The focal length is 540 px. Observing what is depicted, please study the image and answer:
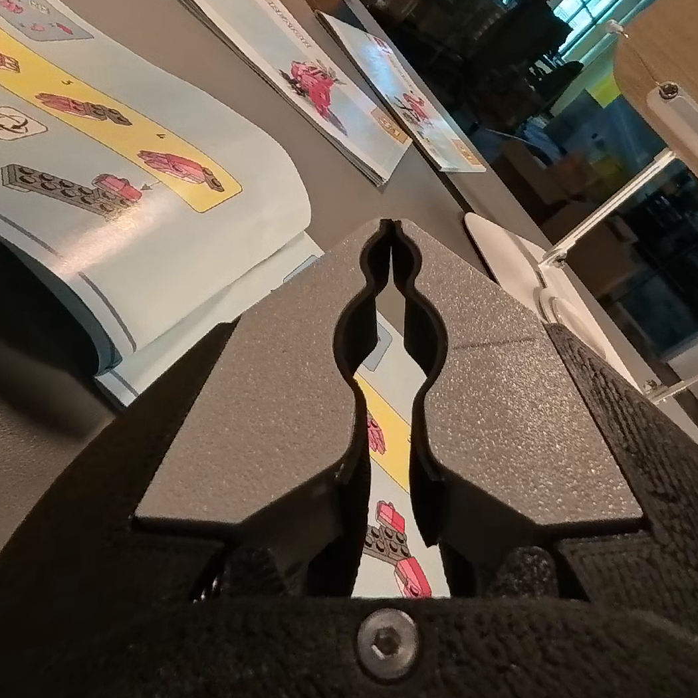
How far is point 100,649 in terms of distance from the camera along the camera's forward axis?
5.7 centimetres

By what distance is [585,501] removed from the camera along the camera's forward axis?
68 mm

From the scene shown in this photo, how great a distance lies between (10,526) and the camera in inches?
4.95

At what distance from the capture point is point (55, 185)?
152 mm

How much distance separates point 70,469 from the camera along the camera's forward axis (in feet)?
0.255

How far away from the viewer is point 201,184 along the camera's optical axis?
18.2 centimetres

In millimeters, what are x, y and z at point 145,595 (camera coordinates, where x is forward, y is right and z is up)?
(64, -21, -25)

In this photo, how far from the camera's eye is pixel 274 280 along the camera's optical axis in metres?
0.217

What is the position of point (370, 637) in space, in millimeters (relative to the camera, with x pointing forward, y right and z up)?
(56, 3, -27)

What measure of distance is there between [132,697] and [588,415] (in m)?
0.062

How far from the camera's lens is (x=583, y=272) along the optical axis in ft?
8.580

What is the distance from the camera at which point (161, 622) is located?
0.058m

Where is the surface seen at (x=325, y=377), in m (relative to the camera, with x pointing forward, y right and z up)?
(0.087, -0.003, -0.003)
